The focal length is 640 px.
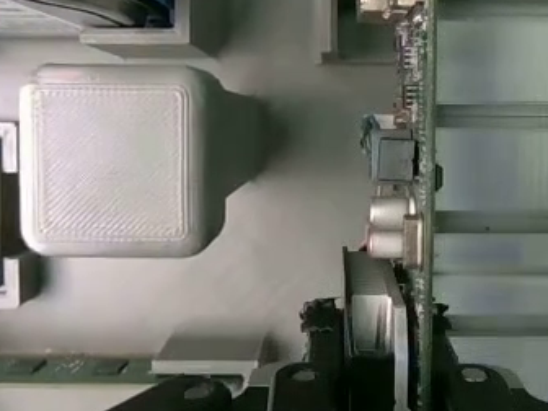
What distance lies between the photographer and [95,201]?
97 millimetres

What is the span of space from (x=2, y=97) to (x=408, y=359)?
0.605 ft

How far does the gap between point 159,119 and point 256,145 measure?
0.433 feet

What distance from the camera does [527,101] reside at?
227mm

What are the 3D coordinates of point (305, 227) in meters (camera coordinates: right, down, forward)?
(0.012, 0.008, 0.237)

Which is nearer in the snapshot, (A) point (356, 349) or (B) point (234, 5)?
(A) point (356, 349)

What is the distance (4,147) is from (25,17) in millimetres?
68

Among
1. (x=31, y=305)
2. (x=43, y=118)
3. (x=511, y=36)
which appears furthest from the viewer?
(x=31, y=305)

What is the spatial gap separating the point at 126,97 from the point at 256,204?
0.476 feet

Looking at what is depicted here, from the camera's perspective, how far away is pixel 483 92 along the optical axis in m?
0.228

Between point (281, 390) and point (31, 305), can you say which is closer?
point (281, 390)

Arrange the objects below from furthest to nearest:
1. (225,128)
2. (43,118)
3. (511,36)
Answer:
(511,36)
(225,128)
(43,118)

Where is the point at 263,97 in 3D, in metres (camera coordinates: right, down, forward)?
(-0.004, -0.039, 0.231)

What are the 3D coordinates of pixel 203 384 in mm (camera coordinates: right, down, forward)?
(-11, 29, 110)

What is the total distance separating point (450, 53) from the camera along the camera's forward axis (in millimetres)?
228

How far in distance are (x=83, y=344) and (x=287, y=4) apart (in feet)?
0.478

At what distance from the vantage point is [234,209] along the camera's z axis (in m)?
0.238

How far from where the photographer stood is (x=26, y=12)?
0.543 ft

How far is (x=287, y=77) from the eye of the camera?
0.754 ft

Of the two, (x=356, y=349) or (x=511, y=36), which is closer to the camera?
(x=356, y=349)

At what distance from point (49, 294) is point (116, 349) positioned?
3.2 centimetres

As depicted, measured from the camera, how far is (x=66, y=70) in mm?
95

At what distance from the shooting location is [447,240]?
238mm
